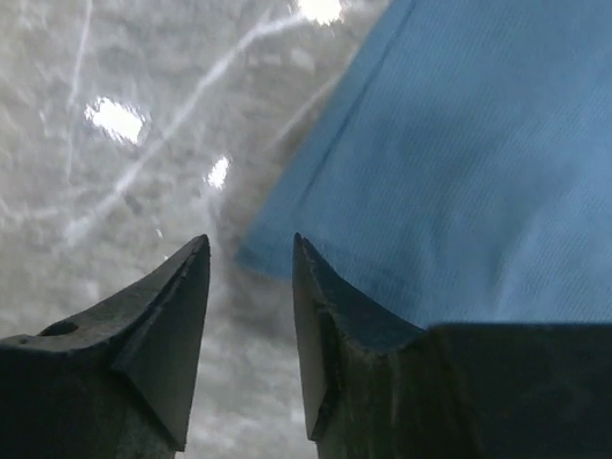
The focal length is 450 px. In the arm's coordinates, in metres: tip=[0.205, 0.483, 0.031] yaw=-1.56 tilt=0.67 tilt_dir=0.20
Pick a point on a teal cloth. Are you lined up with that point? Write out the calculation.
Teal cloth: at (454, 181)
Spot straight below the gripper: (257, 235)
Error right in the image ≈ 0.067 m
Error up in the image ≈ 0.021 m
Image right, in the arm's axes = (cos(yaw), sin(yaw)) = (cos(-1.56), sin(-1.56)) = (0.011, -1.000)
Image up, in the arm's axes = (-sin(yaw), cos(yaw)) = (1.000, 0.011)
Move = error right × image right + error up × image up = 0.067 × (0.011, -1.000) + 0.021 × (1.000, 0.011) = (0.022, -0.067) m
Target = tip + move = (0.205, 0.483) + (0.022, -0.067) = (0.227, 0.416) m
Distance to move = √(0.022² + (-0.067)²) = 0.071 m
Lined up (within 0.02 m)? 0.071 ≥ 0.02, so no
